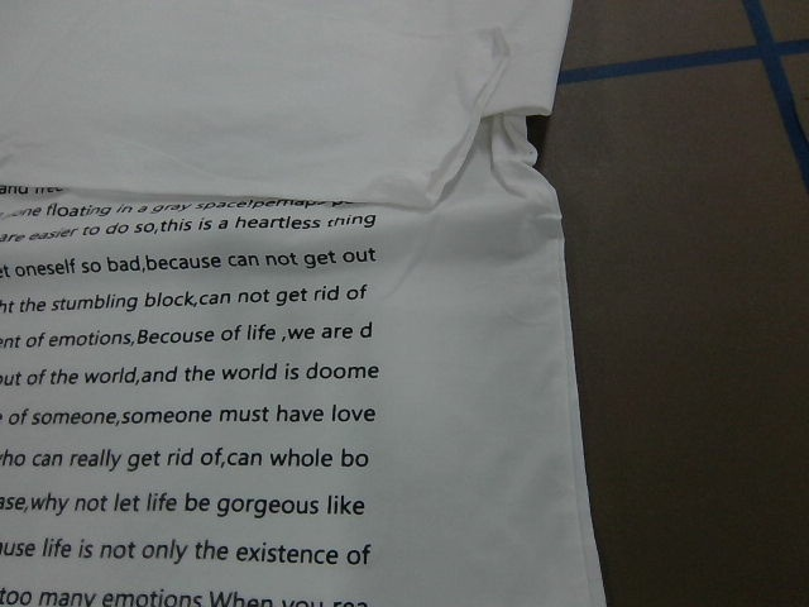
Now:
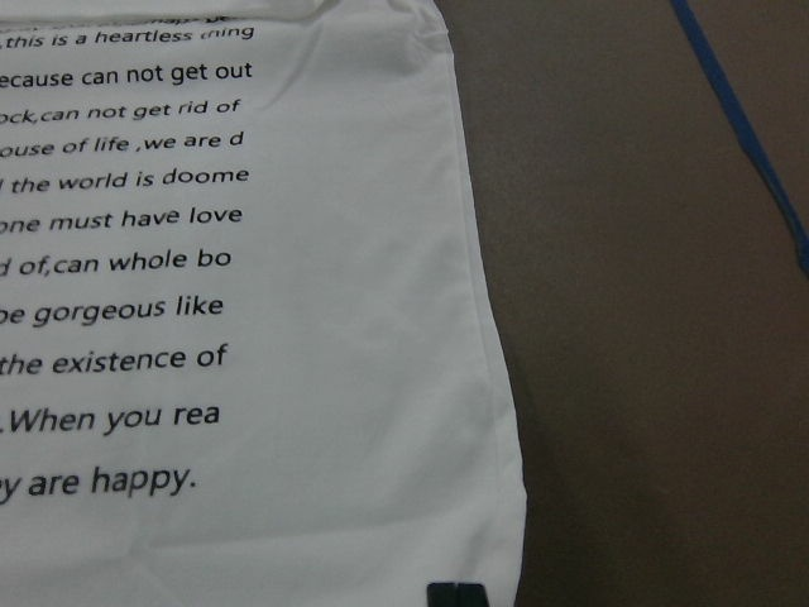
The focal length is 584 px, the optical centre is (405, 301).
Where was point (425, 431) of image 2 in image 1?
out of view
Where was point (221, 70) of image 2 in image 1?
[348, 254]
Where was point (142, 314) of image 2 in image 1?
[300, 510]
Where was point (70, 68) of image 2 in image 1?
[217, 252]
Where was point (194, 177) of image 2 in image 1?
[332, 372]
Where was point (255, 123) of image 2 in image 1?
[382, 313]
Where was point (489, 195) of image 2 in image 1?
[593, 403]
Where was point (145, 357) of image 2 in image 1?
[307, 552]
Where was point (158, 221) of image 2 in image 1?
[306, 418]
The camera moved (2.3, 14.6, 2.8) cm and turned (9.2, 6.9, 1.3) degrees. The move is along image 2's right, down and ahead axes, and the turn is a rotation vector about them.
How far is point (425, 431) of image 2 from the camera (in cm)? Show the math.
Match in image 1: out of view, so can't triangulate
Depth by eye ~ 21.2 cm
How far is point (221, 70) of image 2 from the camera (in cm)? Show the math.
Match in image 1: (348, 254)
Lens distortion: small
Without the rotation = (348, 254) rotated by (-9.2, -6.9, -1.3) degrees = (276, 350)
Shift in y = 350 - 70 = 280 px
Pixels from centre = 350 - 301 = 49 px
Depth = (focal length * move down - pixels from centre * move ahead) / shift = (584 * 14.6 - 49 * 2.8) / 280 = (8526.4 - 137.2) / 280 = 8389.2 / 280 = 30.0 cm
